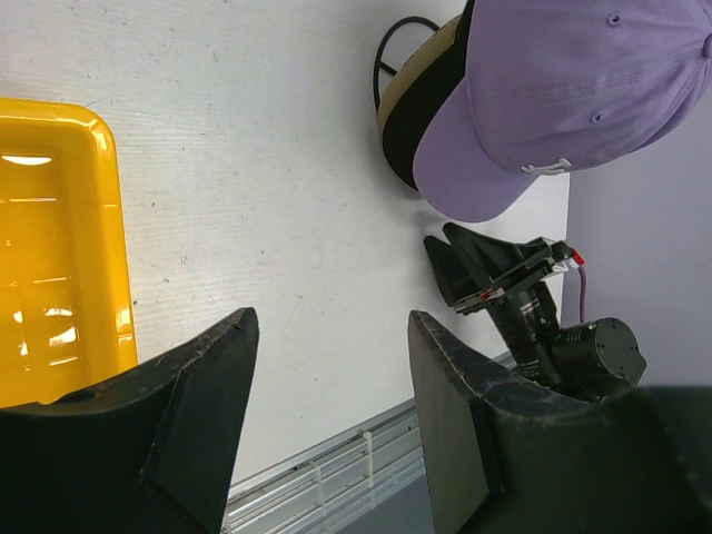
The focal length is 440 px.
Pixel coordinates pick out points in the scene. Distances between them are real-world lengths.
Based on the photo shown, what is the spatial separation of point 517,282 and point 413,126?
197mm

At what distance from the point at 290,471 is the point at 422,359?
35.3 cm

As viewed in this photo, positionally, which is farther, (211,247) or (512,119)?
(211,247)

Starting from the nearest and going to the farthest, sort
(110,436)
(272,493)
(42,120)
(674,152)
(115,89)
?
(110,436), (42,120), (115,89), (272,493), (674,152)

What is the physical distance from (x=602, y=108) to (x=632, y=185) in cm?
51.1

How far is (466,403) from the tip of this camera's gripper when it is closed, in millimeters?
80

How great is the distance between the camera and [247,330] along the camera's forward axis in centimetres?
13.4

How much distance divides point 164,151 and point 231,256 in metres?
0.093

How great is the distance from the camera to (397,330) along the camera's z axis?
494 millimetres

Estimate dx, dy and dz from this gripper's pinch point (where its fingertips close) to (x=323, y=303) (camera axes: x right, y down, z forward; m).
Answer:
(-0.018, 0.014, 0.269)

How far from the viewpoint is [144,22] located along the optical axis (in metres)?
0.288

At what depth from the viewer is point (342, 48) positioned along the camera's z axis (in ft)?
1.290

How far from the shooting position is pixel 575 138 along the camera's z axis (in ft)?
1.006

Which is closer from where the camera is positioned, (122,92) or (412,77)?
(122,92)

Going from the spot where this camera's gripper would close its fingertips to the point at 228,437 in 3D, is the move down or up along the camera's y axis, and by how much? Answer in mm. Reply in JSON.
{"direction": "down", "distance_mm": 28}

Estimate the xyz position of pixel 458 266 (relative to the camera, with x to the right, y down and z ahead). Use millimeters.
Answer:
(127, -5, 500)

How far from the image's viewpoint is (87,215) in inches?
9.54

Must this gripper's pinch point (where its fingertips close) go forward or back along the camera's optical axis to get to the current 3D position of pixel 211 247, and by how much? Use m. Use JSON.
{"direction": "forward", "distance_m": 0.190}

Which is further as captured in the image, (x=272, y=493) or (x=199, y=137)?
(x=272, y=493)

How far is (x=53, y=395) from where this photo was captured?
0.281m

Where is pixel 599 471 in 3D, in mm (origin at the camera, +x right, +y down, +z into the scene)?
(24, 19, 40)

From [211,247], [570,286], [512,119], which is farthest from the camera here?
[570,286]

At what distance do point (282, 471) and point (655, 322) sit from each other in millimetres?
644

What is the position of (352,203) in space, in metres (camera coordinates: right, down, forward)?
(0.004, -0.066, 0.426)

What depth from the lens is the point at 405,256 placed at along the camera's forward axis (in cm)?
48.5

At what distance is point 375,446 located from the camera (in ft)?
1.630

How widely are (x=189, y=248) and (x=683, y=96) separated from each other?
356 mm
